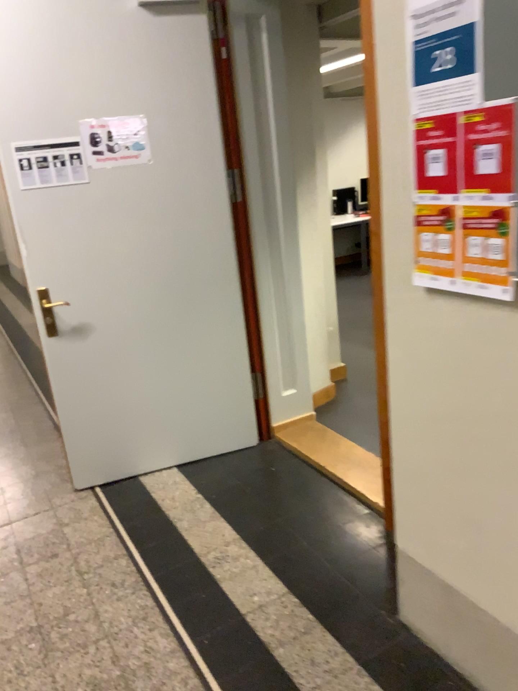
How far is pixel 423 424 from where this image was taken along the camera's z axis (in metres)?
1.62

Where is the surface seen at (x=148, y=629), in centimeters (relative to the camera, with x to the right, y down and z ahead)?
(-39, 103, 205)

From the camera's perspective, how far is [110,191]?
8.94 feet

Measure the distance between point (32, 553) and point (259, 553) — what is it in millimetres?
1019

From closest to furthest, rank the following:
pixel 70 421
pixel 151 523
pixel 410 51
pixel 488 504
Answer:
pixel 410 51 → pixel 488 504 → pixel 151 523 → pixel 70 421

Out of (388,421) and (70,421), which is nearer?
(388,421)

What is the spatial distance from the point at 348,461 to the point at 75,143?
2025mm

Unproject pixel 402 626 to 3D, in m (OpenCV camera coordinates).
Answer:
(0.48, 0.96, 1.91)

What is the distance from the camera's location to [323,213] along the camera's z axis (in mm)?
3668

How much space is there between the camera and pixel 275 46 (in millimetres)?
2951

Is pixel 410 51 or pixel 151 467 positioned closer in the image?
pixel 410 51

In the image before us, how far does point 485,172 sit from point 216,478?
219 cm

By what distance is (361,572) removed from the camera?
219cm

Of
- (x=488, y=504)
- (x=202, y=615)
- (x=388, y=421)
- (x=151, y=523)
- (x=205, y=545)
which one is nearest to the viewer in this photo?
(x=488, y=504)

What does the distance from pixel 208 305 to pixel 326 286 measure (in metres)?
1.07

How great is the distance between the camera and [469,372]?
1.42 metres

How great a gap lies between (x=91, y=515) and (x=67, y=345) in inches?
32.8

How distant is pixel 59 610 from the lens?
7.19 feet

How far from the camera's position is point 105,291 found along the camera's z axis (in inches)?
112

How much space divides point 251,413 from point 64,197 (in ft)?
4.91

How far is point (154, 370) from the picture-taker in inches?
118

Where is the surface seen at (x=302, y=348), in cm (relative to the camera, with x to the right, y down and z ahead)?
(27, 6, 348)
